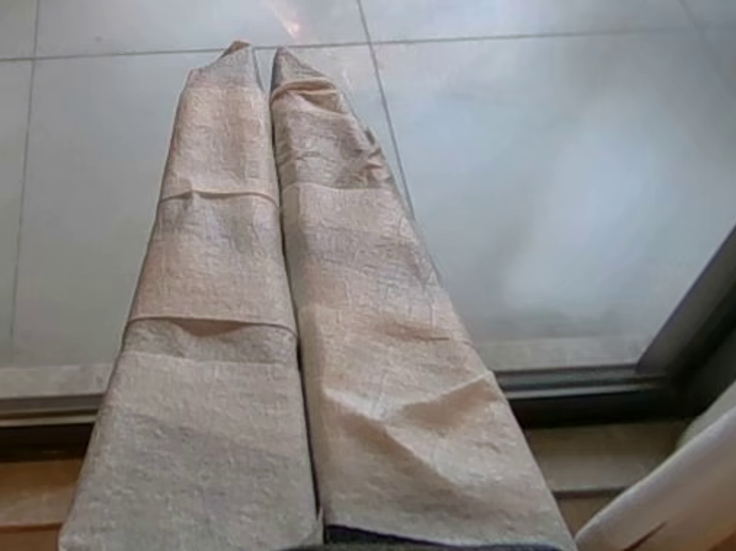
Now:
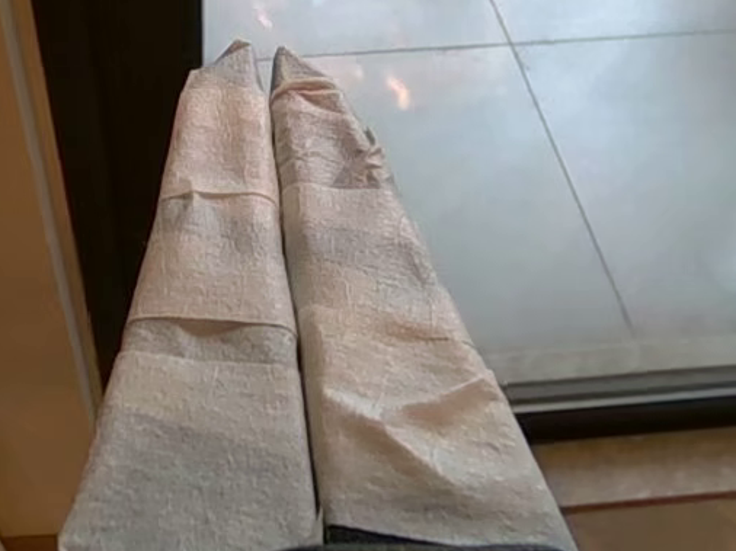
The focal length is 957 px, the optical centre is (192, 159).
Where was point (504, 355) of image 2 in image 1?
hidden
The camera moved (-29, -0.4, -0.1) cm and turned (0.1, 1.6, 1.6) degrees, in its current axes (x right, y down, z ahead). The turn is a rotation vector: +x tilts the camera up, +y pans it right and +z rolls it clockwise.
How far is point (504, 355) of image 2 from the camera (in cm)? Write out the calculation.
In image 1: hidden, so can't triangulate
Estimated depth ≈ 122.8 cm
